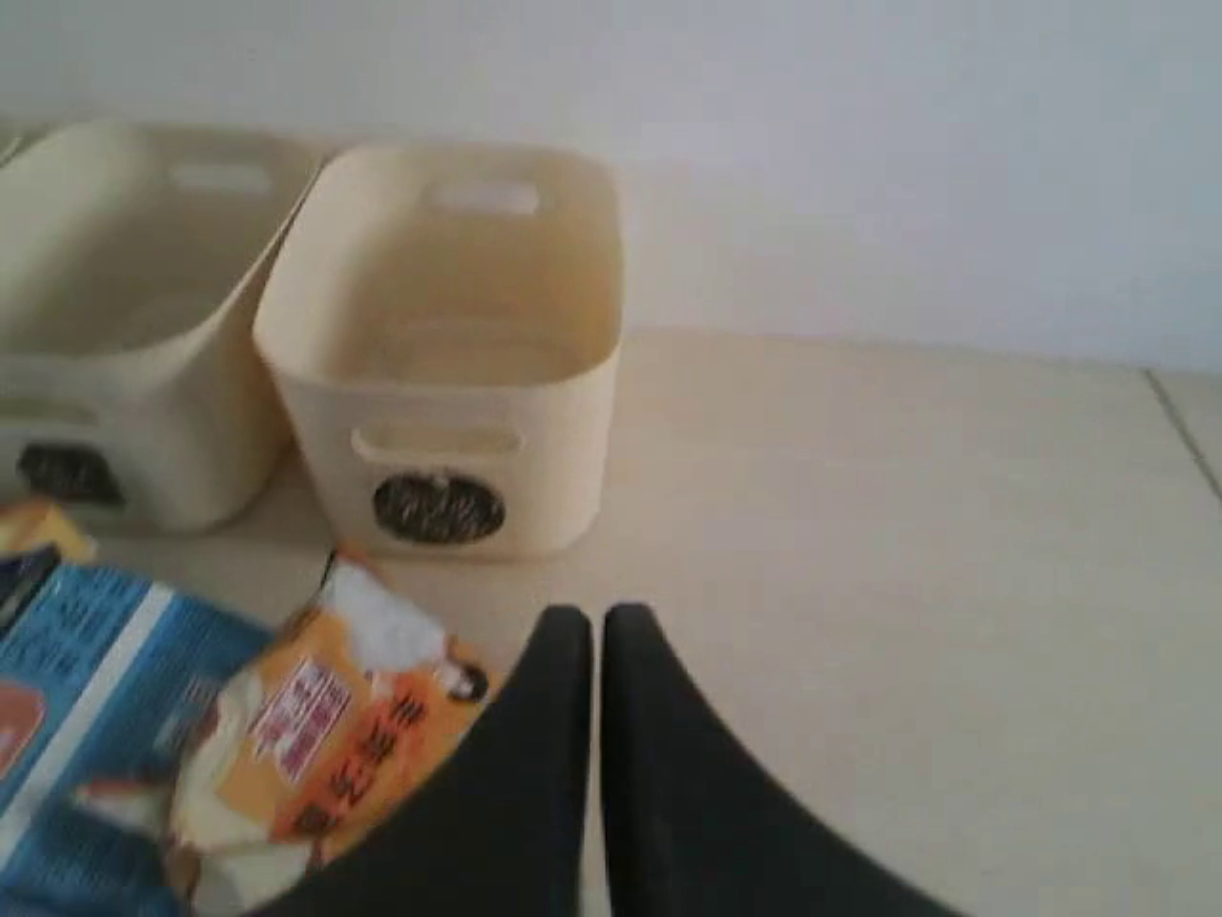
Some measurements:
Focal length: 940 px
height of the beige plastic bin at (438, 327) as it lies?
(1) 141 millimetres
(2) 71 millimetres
1

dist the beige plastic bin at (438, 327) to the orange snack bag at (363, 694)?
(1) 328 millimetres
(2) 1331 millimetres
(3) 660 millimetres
1

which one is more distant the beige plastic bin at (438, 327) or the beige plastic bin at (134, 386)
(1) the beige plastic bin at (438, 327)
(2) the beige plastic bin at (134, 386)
1

